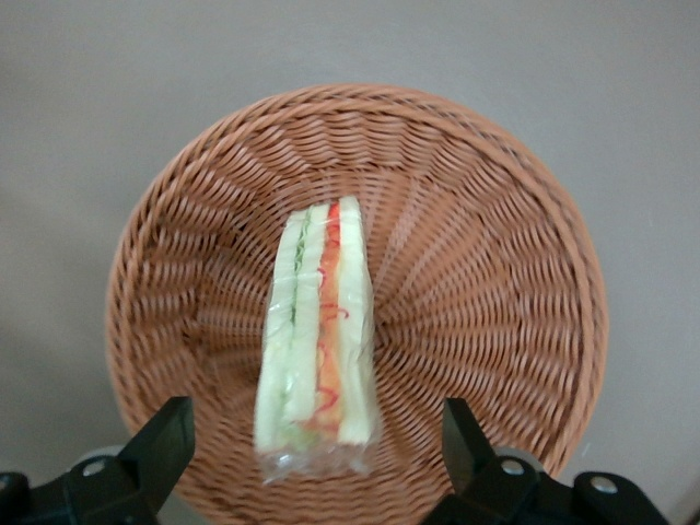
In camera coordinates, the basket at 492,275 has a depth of twenty-eight centimetres.
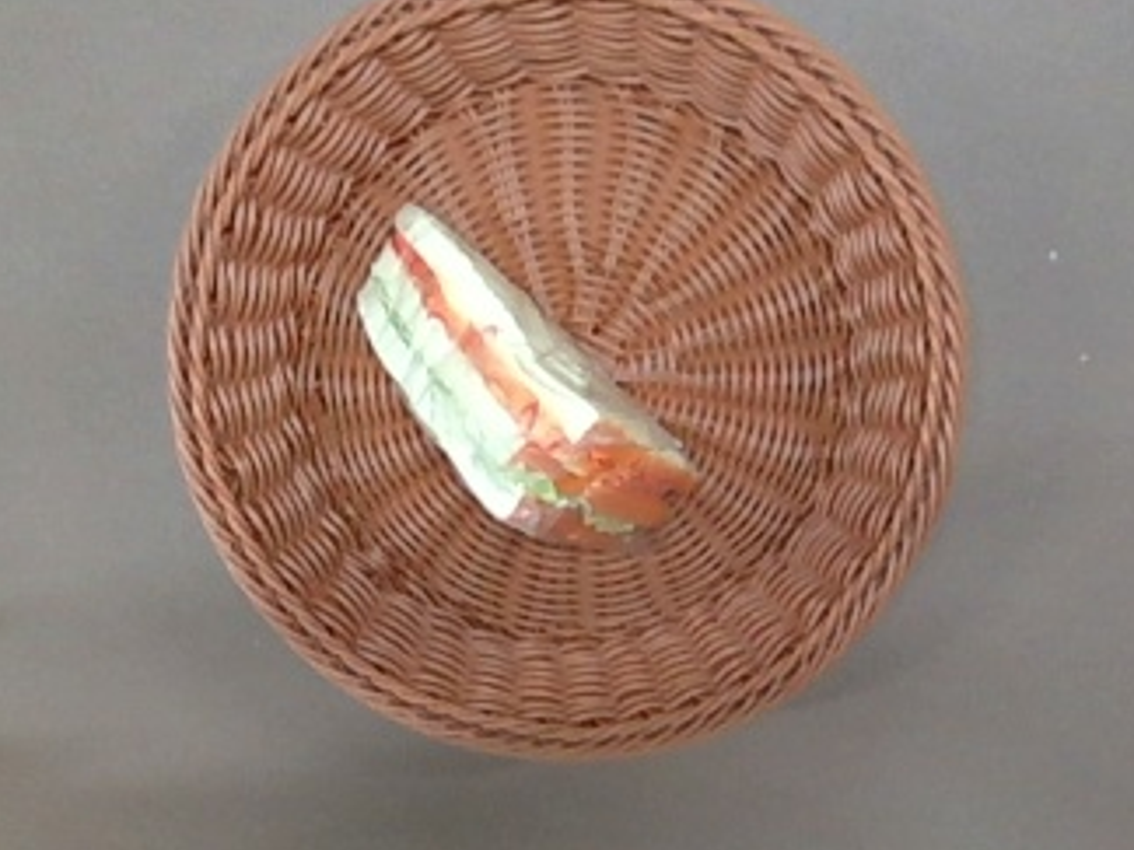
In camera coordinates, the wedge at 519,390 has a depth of forty-five centimetres.
